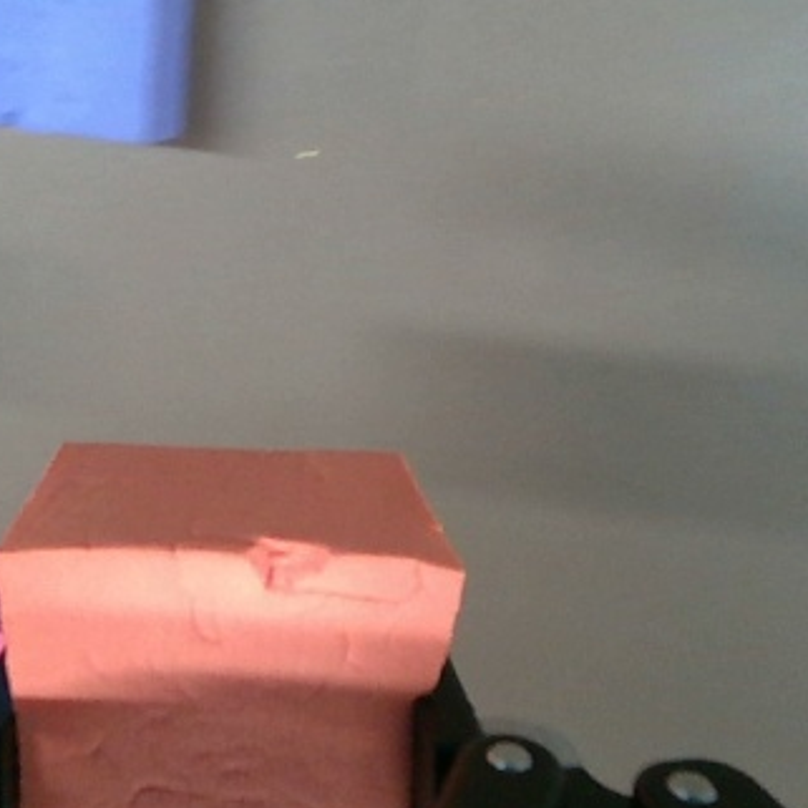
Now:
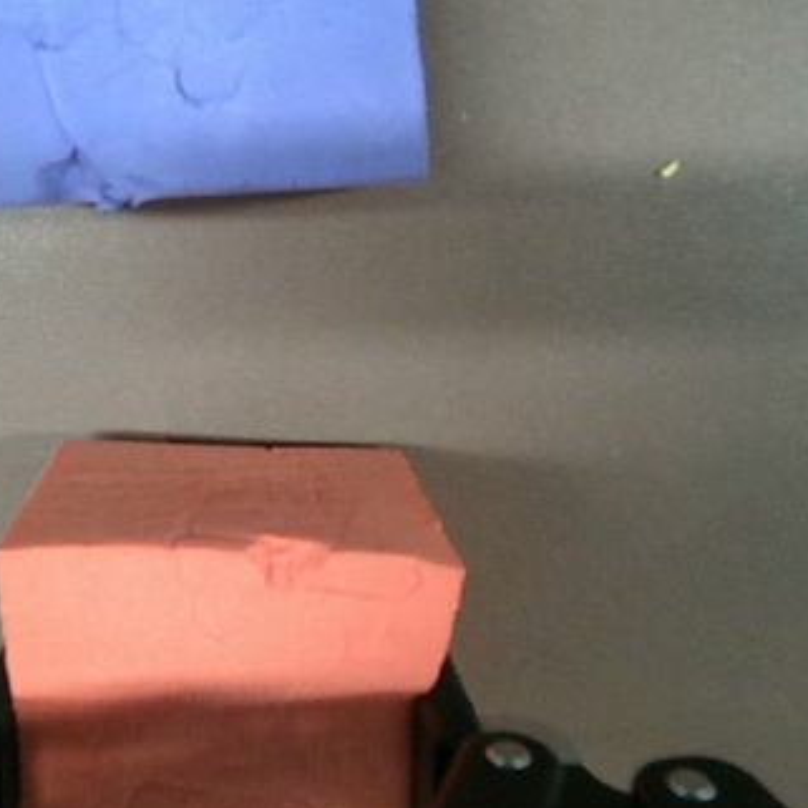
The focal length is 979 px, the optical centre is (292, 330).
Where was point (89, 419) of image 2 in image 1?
[17, 218]
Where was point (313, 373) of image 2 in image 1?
[124, 216]
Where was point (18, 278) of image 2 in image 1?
out of view
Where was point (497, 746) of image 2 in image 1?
on the gripper
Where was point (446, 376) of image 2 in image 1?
[186, 228]
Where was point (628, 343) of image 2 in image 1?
[272, 229]
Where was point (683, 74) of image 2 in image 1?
[314, 106]
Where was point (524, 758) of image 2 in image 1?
on the gripper
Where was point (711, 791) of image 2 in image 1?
on the gripper
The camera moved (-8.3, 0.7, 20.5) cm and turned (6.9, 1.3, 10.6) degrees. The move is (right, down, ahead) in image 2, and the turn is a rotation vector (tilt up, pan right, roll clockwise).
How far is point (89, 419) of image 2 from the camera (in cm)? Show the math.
Same point in image 1: (17, 218)
Lens distortion: small
Without the rotation = (17, 218) rotated by (-6.9, -1.3, -10.6) degrees = (-11, 390)
Shift in x = -11 - 89 = -100 px
Pixels from centre = -11 - 292 = -303 px
Depth = (focal length · move right - pixels from centre · move ahead) / shift = (979 · (-8.3) - (-303) · 20.5) / (-100) = (-8125.7 - (-6211.5)) / (-100) = -1914.2 / (-100) = 19.1 cm
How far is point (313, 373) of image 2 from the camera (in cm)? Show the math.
Same point in image 1: (124, 216)
Lens distortion: small
Without the rotation = (124, 216) rotated by (-6.9, -1.3, -10.6) degrees = (95, 368)
Shift in x = 95 - 313 = -218 px
Pixels from centre = 95 - 292 = -197 px
Depth = (focal length · move right - pixels from centre · move ahead) / shift = (979 · (-8.3) - (-197) · 20.5) / (-218) = (-8125.7 - (-4038.5)) / (-218) = -4087.2 / (-218) = 18.7 cm
